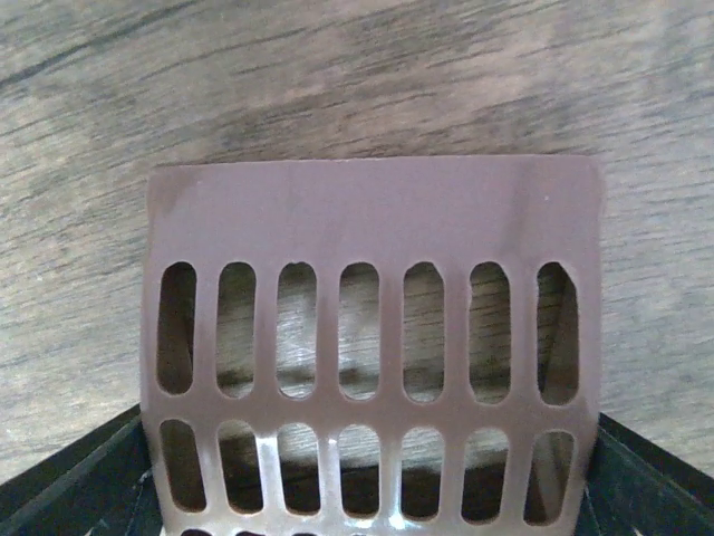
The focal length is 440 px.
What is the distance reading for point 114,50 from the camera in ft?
0.254

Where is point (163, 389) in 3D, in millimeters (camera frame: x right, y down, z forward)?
(-35, 22, 79)

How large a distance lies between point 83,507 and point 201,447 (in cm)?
1.9

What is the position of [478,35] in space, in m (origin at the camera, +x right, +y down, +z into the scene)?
(0.021, -0.039, 0.072)

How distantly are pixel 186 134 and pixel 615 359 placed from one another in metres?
0.098

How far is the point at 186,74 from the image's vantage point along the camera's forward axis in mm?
78

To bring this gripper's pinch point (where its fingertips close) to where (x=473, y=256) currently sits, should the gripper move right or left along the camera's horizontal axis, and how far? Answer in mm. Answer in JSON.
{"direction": "right", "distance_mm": 18}

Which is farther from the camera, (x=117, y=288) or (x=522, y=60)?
(x=117, y=288)

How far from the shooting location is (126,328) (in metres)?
0.097

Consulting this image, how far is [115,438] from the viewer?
0.074 metres

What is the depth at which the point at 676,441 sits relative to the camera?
97 millimetres

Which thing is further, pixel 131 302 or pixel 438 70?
pixel 131 302

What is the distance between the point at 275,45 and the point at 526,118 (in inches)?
1.80

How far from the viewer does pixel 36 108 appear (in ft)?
0.268

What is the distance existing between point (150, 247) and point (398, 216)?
4.5 centimetres

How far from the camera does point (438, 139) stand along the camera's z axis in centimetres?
7.8

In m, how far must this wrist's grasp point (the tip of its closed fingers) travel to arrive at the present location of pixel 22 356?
0.082

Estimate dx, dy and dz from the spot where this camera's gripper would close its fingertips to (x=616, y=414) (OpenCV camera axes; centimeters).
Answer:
(5.6, -0.2, 0.0)

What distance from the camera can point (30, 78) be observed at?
0.080 m

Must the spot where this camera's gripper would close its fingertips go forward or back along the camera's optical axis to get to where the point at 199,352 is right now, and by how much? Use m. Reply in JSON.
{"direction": "back", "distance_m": 0.018}

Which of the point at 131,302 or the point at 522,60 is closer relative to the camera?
the point at 522,60

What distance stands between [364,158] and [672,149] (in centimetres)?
5.4

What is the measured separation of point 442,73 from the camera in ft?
0.245

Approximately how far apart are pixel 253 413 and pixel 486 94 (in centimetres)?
7.0

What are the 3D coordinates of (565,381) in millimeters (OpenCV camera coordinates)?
(38, 21, 78)
